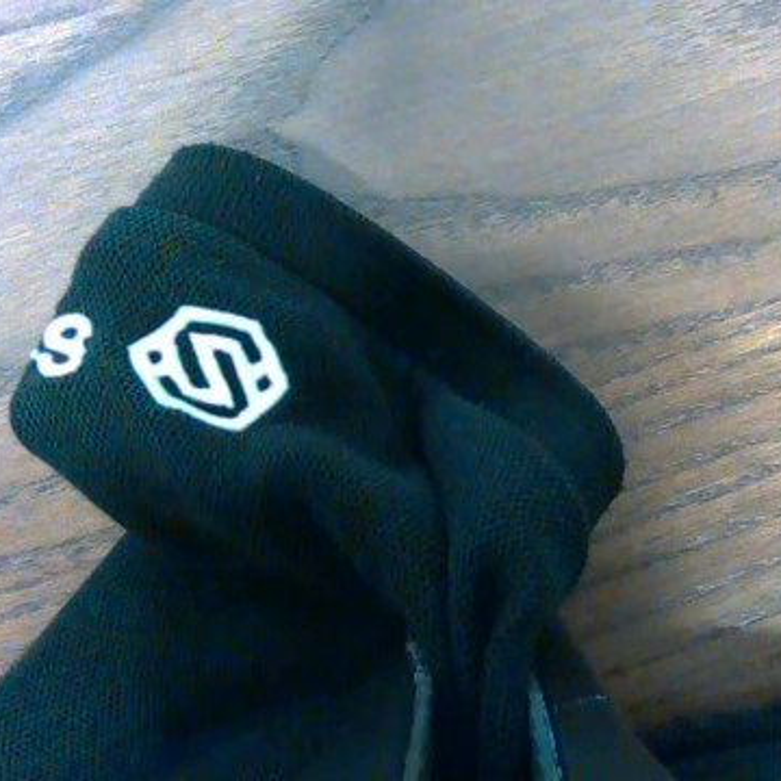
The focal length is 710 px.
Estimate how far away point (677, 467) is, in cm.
11.0
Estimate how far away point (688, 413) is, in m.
0.112
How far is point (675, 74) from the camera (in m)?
0.125
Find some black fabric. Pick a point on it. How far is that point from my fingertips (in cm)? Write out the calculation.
Where the fingertips would meet: pixel (473, 641), depth ≈ 9.5 cm
Black fabric: pixel (352, 528), depth ≈ 9.7 cm
Ahead = object depth - fingertip depth = 9.7 - 9.5 = 0.2 cm
Right of the fingertips ≈ -1.7 cm
Down from the fingertips ≈ -1.5 cm
Total distance = √(ahead² + right² + down²) = √(0.2² + (-1.7)² + (-1.5)²) = 2.3 cm
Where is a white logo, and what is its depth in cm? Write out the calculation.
Position in the image: (207, 365)
Edges: (172, 316), (252, 421)
Span in the image = √((252 - 172)² + (421 - 316)²) = 132 px
Actual span ≈ 1.8 cm
Depth = focal length × actual span / span in the image = 710 × 1.8 / 132 = 9.7 cm
